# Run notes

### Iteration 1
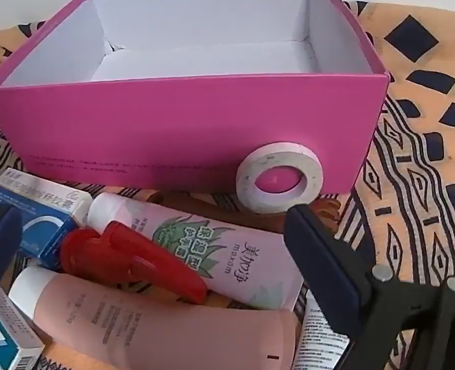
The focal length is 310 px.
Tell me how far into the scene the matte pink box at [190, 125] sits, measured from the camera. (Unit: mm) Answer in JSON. {"answer_mm": 188}
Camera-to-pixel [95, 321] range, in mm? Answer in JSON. {"answer_mm": 152}
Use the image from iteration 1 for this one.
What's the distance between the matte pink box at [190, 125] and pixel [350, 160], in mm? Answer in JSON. {"answer_mm": 113}

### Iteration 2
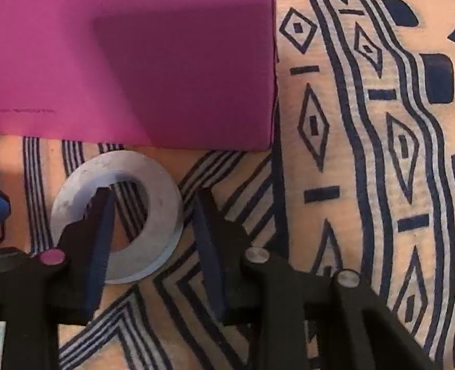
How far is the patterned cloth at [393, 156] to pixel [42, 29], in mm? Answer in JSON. {"answer_mm": 146}
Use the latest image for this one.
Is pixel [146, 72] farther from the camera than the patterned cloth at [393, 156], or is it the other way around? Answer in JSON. {"answer": "patterned cloth at [393, 156]"}

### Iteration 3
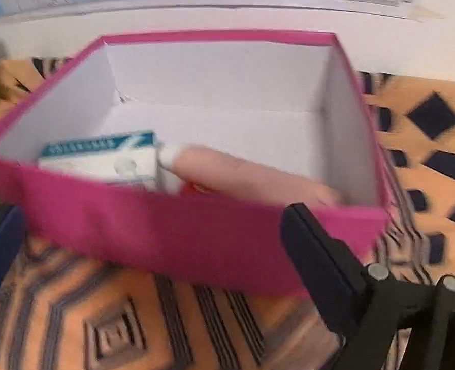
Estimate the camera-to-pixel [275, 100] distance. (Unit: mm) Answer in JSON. {"answer_mm": 376}
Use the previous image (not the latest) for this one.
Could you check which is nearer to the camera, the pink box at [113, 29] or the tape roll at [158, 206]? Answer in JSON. {"answer": "pink box"}
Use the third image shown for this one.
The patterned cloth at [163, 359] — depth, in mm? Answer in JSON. {"answer_mm": 187}
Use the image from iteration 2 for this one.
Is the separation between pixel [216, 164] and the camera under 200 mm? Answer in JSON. {"answer": true}
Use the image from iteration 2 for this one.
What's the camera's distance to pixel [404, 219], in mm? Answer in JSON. {"answer_mm": 118}
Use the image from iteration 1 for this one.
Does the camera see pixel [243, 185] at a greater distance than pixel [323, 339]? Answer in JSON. {"answer": true}
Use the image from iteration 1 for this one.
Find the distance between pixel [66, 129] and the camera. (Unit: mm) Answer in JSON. {"answer_mm": 200}
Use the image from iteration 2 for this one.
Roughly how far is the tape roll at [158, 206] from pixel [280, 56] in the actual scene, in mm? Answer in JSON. {"answer_mm": 103}
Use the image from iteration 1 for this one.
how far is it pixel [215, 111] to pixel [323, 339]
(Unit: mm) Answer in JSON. {"answer_mm": 147}
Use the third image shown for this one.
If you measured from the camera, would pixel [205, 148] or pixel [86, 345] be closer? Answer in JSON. {"answer": "pixel [86, 345]"}
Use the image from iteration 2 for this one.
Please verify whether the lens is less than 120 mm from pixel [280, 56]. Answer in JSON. {"answer": false}
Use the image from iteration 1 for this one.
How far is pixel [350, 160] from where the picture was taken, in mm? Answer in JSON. {"answer_mm": 205}
